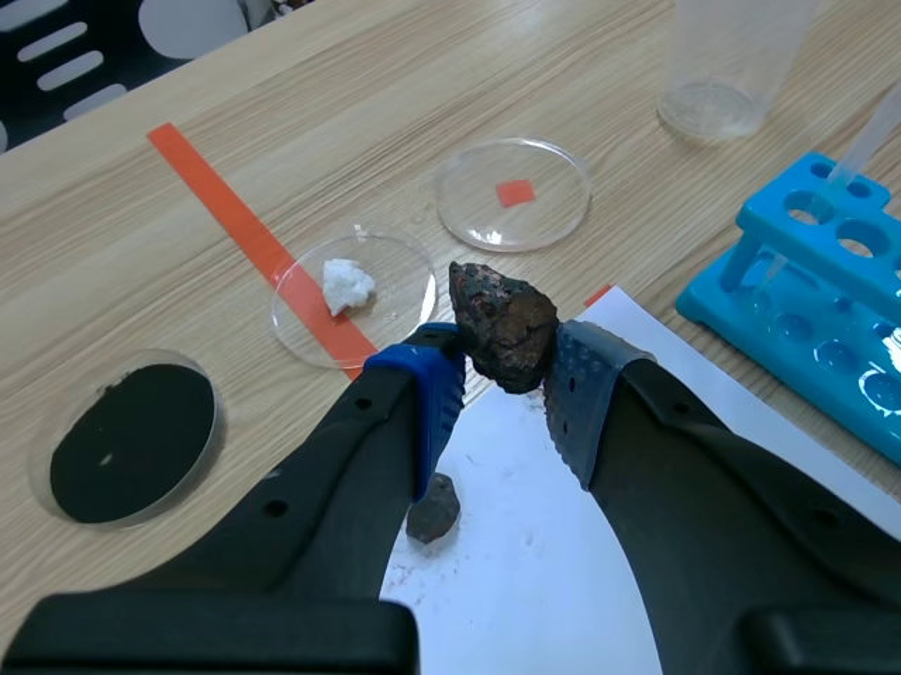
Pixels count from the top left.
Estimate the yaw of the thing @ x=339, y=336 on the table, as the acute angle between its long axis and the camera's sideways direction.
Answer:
51°
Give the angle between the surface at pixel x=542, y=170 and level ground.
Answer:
1°
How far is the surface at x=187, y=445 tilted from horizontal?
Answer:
2°
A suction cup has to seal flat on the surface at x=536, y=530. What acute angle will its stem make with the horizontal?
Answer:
90°
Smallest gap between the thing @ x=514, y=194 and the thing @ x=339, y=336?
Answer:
0.08m
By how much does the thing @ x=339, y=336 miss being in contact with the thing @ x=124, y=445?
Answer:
0.05m
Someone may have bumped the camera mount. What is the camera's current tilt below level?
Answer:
57°
